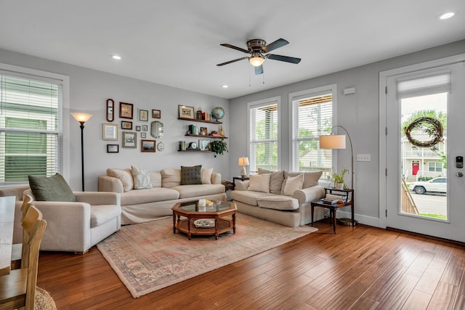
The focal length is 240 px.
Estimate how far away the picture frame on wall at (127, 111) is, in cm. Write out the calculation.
Edge pixels: (126, 102), (126, 118)
Physical size: about 32.7 cm
Apparent size = 118 - 102 = 16 px
Depth = focal length * physical size / apparent size = 240 * 32.7 / 16 = 490.5 cm
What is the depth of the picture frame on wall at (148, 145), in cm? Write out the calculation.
Edge pixels: (140, 146), (156, 146)
Physical size: about 32.9 cm
Apparent size = 156 - 140 = 16 px
Depth = focal length * physical size / apparent size = 240 * 32.9 / 16 = 493.5 cm
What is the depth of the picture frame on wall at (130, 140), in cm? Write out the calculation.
Edge pixels: (129, 131), (129, 148)
Physical size: about 34.1 cm
Apparent size = 148 - 131 = 17 px
Depth = focal length * physical size / apparent size = 240 * 34.1 / 17 = 481.4 cm
